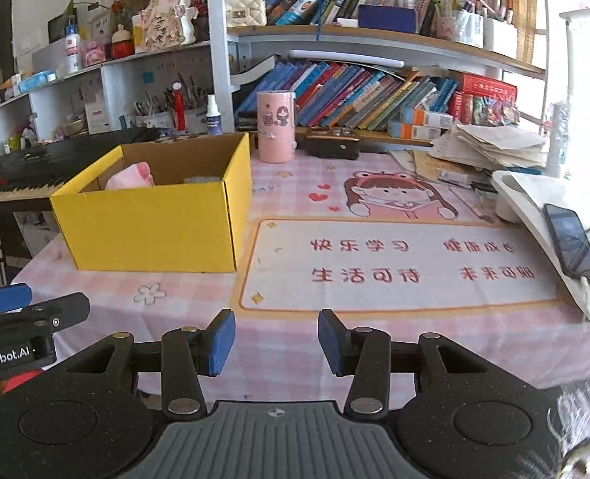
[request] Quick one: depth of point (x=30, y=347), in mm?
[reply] 94
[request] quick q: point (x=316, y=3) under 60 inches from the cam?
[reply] Yes
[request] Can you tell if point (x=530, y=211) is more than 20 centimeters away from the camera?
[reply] Yes
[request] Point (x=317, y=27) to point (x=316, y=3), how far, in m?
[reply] 0.110
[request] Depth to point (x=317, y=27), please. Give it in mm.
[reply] 616
